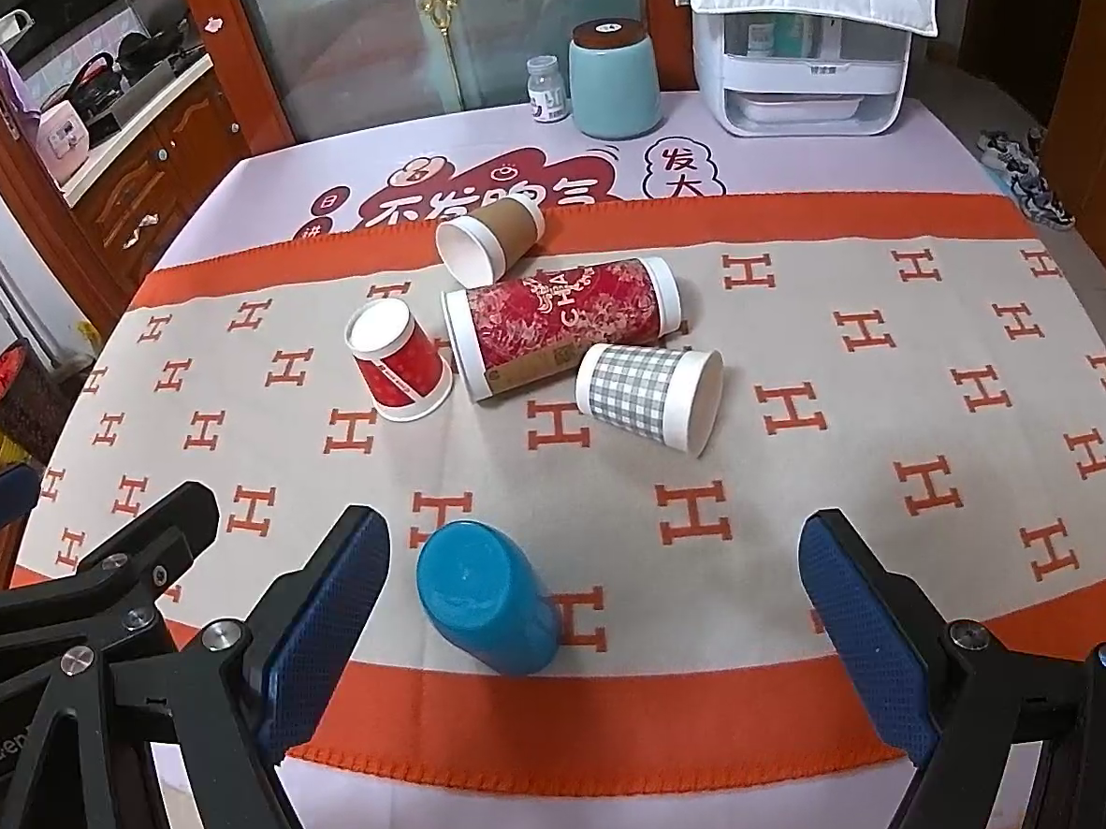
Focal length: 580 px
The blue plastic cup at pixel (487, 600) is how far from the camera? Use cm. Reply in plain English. The blue plastic cup at pixel (487, 600) is at a depth of 25.5 cm.
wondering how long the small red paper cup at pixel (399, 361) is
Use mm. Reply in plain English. The object referred to as the small red paper cup at pixel (399, 361) is roughly 101 mm long.
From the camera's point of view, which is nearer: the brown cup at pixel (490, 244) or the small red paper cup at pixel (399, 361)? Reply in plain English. In the depth comparison of the brown cup at pixel (490, 244) and the small red paper cup at pixel (399, 361), the closer one is the small red paper cup.
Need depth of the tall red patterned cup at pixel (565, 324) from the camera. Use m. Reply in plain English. The range from the camera to the tall red patterned cup at pixel (565, 324) is 0.415 m.
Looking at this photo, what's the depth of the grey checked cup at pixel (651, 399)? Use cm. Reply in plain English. Measured from the camera, the grey checked cup at pixel (651, 399) is 37.2 cm away.
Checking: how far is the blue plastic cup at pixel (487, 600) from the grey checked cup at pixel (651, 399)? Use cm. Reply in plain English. Taking depth into account, the blue plastic cup at pixel (487, 600) and the grey checked cup at pixel (651, 399) are 17.2 cm apart.
